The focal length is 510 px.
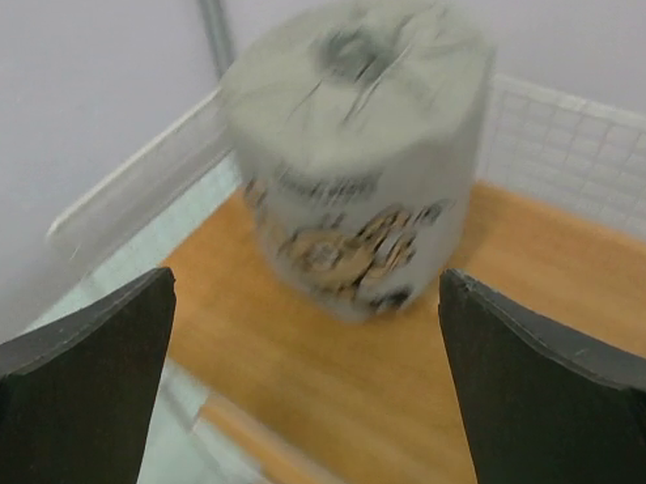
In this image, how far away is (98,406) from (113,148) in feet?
2.559

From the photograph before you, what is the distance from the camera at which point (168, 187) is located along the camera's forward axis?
0.270 m

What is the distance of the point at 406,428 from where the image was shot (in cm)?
22.1

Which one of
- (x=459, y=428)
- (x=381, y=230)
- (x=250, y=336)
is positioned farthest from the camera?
(x=250, y=336)

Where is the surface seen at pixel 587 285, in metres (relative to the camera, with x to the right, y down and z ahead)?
(0.132, 0.022, 0.259)

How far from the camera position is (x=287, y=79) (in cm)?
18.4

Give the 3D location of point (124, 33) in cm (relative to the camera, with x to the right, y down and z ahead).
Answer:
(-28.8, -30.3, 71.9)

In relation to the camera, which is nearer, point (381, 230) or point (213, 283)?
point (381, 230)

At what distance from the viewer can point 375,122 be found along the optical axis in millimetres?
171

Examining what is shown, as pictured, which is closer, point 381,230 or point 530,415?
point 530,415

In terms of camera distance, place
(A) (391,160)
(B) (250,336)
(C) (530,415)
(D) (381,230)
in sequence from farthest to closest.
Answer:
(B) (250,336) → (D) (381,230) → (A) (391,160) → (C) (530,415)

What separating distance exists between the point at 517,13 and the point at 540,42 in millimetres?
40

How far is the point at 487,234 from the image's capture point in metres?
0.282

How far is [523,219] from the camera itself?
288 mm

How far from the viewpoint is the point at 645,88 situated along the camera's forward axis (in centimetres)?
51.4

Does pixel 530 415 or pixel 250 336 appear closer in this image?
pixel 530 415

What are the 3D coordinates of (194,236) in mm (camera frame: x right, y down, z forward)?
(-75, -4, 295)

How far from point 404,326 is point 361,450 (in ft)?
0.204

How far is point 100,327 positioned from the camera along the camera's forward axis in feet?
0.321

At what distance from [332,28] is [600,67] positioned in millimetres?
438

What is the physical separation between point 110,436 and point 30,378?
0.035 m

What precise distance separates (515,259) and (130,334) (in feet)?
0.701

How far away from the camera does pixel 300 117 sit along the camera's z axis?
175 millimetres
